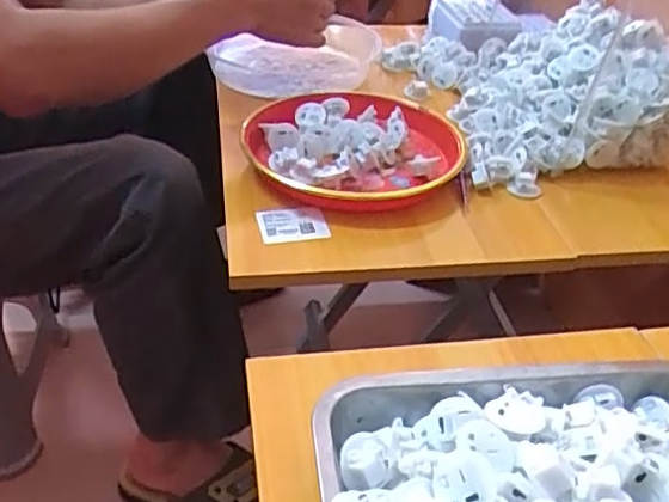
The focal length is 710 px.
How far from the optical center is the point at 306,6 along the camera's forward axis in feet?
2.56

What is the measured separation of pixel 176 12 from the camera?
0.65 metres

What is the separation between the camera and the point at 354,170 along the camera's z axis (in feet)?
2.25

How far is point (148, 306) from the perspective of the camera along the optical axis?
0.74 m

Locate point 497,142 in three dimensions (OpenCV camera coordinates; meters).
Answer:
(0.171, -0.113, 0.740)

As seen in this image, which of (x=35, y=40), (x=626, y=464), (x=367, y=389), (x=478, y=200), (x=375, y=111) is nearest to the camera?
(x=626, y=464)

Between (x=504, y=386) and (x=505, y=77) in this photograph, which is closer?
(x=504, y=386)

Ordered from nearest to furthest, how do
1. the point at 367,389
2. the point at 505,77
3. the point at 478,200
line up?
1. the point at 367,389
2. the point at 478,200
3. the point at 505,77

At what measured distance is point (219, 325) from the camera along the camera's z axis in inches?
30.24

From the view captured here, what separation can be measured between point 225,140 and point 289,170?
0.19 metres

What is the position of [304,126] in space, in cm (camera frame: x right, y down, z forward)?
(-3.2, -13.2, 74.5)

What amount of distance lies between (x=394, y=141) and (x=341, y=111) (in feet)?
0.28

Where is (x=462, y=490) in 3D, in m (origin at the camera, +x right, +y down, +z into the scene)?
(0.063, 0.118, 0.347)

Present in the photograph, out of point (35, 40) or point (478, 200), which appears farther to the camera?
point (478, 200)

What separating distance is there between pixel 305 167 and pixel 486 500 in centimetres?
41.0

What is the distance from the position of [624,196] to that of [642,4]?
0.28 meters

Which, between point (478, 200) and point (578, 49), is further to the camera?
point (578, 49)

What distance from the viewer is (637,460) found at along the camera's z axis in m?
0.35

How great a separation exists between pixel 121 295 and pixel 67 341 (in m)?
0.56

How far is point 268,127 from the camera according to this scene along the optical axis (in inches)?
28.32

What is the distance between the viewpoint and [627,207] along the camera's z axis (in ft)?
2.42

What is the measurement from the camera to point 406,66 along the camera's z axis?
0.95 metres

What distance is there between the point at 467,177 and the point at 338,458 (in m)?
0.39
